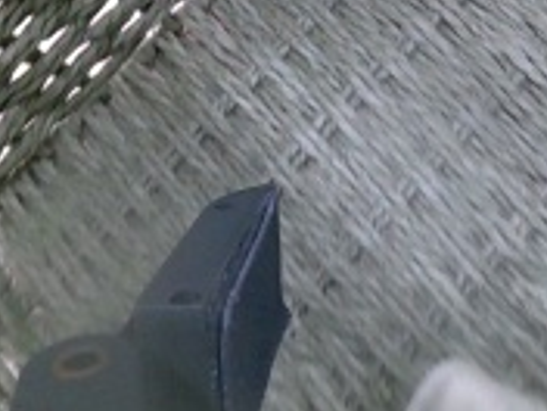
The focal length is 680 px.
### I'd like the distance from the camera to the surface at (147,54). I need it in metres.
I'd estimate 0.204 metres.

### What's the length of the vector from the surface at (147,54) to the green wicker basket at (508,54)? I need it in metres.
I'd say 0.103 metres.

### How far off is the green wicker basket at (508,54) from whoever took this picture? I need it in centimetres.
I'd say 17.1 centimetres.

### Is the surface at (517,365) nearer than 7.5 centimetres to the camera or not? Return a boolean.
False

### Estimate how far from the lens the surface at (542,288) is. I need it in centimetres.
Around 16.0 centimetres.

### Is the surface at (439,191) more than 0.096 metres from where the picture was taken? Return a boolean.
True

